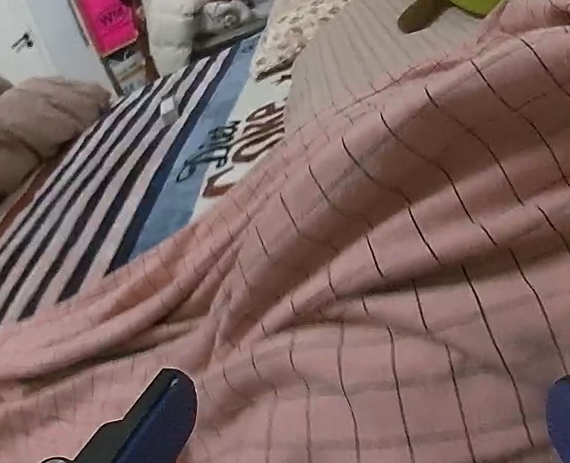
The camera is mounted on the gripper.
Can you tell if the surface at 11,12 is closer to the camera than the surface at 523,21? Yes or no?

No.

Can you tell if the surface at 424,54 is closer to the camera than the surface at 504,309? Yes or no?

No.

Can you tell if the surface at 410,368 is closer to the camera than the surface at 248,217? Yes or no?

Yes.

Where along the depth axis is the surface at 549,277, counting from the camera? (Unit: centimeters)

11.2 cm.

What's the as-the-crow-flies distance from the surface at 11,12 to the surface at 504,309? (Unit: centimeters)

371.8 cm.

